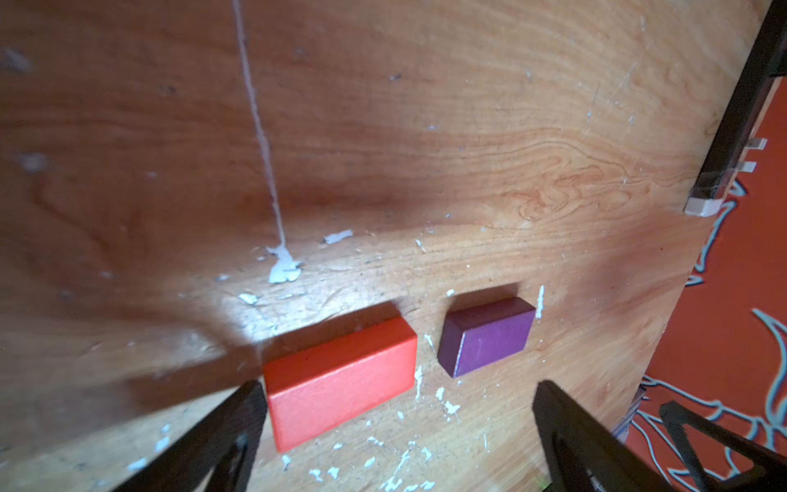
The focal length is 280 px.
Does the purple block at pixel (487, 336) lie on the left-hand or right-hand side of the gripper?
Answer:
right
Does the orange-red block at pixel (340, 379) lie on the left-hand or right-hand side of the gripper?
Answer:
left
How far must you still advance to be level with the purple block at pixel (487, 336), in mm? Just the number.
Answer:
46
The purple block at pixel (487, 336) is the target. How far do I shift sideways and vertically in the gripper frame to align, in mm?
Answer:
right: 48 and down: 21
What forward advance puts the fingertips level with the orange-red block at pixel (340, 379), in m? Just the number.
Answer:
0.007
